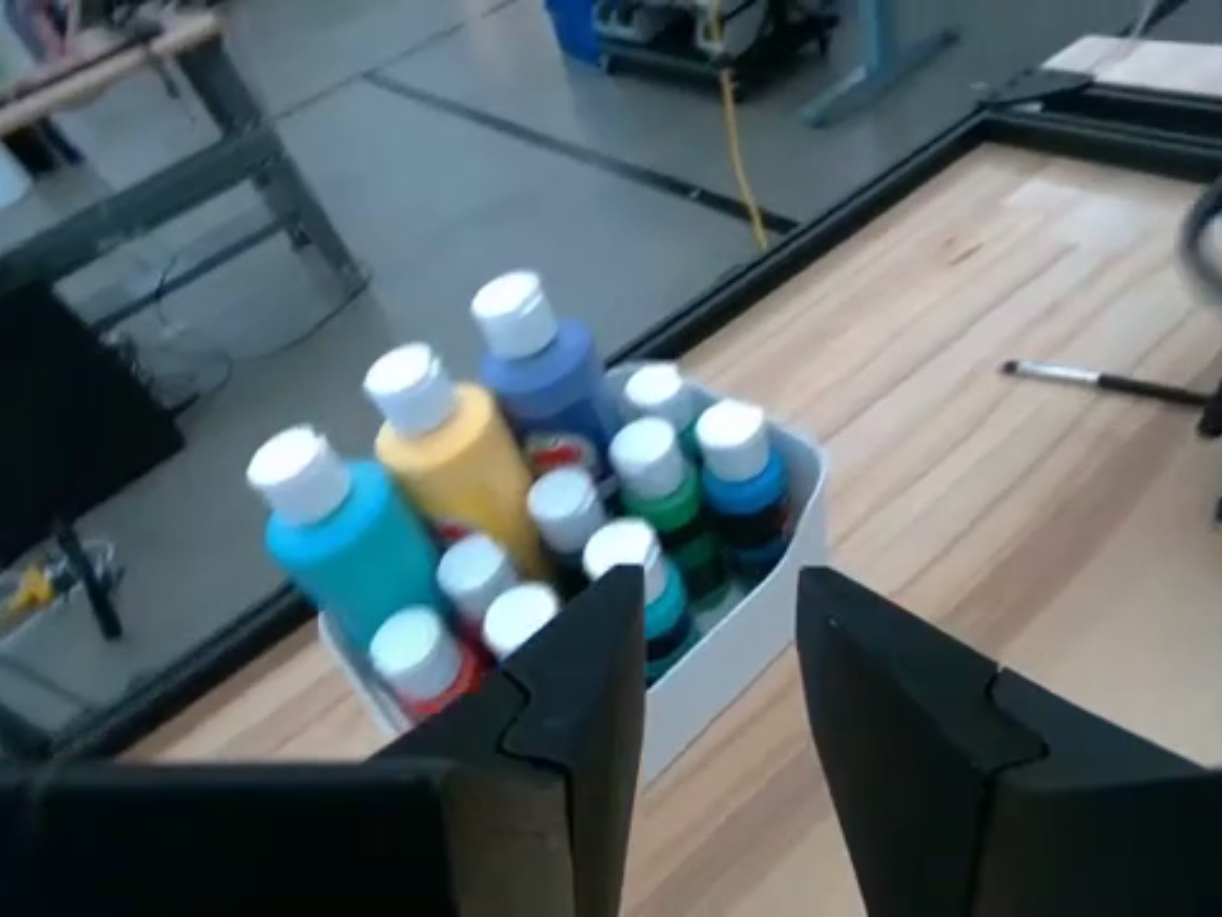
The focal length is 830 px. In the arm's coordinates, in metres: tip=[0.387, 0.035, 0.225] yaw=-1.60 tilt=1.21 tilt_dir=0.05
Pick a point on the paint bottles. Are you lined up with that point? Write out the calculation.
Paint bottles: at (520, 513)
Where the gripper would land if lowered vertically: below the image
Error right in the image ≈ -0.093 m
Error up in the image ≈ 0.169 m
Image right, in the arm's axes = (cos(yaw), sin(yaw)) = (cos(-1.60), sin(-1.60)) = (-0.029, -1.000)
Image up, in the arm's axes = (-sin(yaw), cos(yaw)) = (1.000, -0.029)
Move = error right · image right + error up · image up = -0.093 · (-0.029, -1.000) + 0.169 · (1.000, -0.029) = (0.172, 0.088) m
Target = tip + move = (0.387, 0.035) + (0.172, 0.088) = (0.559, 0.123) m
Length of the move = √(0.172² + 0.088²) = 0.193 m
Lined up (within 0.02 m)? 0.193 ≥ 0.02, so no
